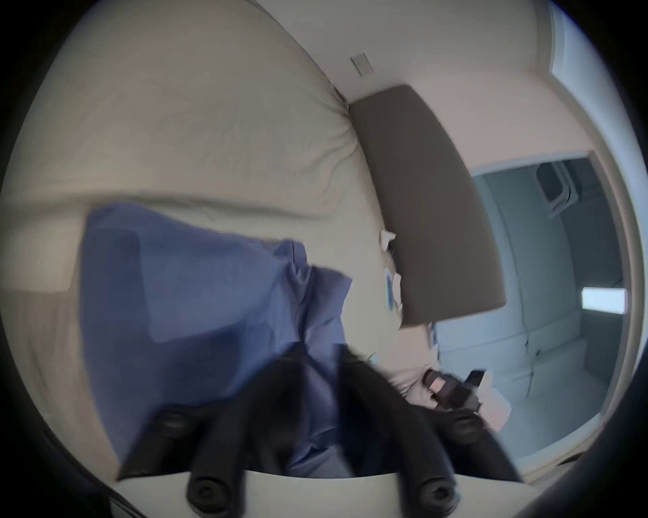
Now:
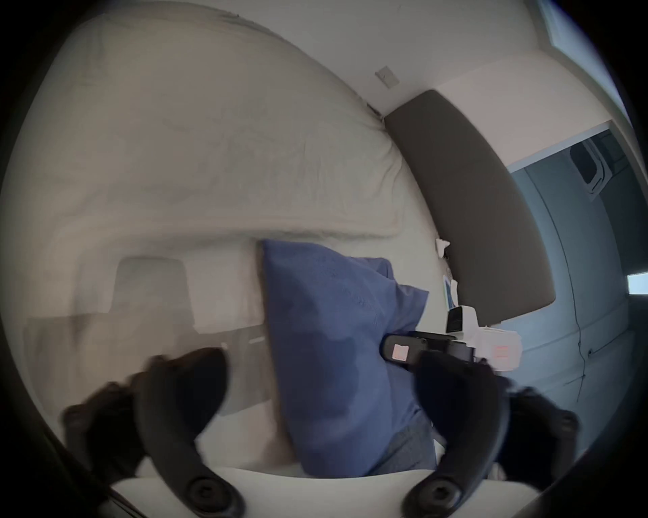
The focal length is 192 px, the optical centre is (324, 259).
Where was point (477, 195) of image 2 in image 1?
[432, 191]
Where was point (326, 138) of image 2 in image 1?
[258, 103]
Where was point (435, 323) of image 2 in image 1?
[368, 320]
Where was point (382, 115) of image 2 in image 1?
[347, 102]
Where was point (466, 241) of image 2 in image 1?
[415, 236]
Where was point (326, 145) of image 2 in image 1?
[253, 110]
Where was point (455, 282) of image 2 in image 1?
[398, 276]
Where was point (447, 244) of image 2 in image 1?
[392, 236]
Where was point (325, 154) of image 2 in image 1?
[247, 118]
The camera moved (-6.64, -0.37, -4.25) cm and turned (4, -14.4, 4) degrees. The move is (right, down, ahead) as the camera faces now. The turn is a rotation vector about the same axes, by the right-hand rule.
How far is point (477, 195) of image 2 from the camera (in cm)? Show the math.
In image 1: (432, 191)
Lens distortion: too large to triangulate
Depth by eye ≈ 68.0 cm
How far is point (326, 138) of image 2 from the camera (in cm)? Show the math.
In image 1: (258, 103)
Lens distortion: too large to triangulate
Depth by eye ≈ 31.5 cm
